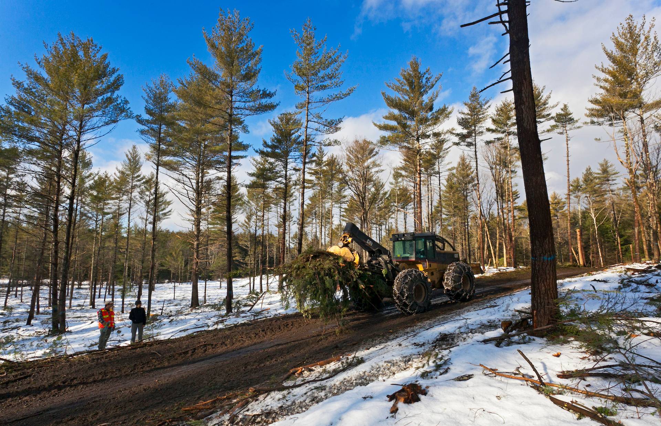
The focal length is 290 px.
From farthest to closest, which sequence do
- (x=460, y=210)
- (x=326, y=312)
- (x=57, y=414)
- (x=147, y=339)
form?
(x=460, y=210), (x=147, y=339), (x=326, y=312), (x=57, y=414)

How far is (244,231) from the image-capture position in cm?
3859

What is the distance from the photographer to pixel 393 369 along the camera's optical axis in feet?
15.4

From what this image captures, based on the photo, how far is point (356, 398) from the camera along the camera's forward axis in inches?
146

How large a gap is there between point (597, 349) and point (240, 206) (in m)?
28.5

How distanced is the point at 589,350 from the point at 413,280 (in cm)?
515

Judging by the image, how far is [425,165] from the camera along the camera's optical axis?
85.7 feet

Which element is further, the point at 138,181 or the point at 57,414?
the point at 138,181

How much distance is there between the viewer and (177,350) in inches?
319

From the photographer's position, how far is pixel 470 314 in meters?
7.82

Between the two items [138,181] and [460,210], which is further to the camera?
[460,210]

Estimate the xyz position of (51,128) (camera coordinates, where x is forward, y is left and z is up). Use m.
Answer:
(13.73, 13.06, 3.96)

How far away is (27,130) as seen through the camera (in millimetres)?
13156

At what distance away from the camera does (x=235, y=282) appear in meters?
51.1

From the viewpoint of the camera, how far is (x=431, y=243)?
36.1 feet

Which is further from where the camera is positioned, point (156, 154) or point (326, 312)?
point (156, 154)

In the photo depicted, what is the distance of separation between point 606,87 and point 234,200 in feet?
90.0

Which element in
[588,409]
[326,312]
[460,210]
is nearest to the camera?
[588,409]

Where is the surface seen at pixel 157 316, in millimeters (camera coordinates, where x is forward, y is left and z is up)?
(15797, 9338, -5583)

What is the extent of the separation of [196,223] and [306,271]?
13.0 m

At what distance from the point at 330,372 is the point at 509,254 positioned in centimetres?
2678

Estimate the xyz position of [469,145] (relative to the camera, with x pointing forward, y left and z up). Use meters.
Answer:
(26.08, -12.32, 6.00)

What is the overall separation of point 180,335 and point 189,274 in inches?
2581
